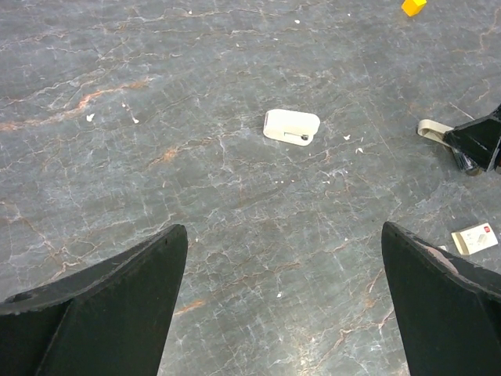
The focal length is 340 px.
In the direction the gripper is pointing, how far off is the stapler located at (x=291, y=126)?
about 23.8 cm

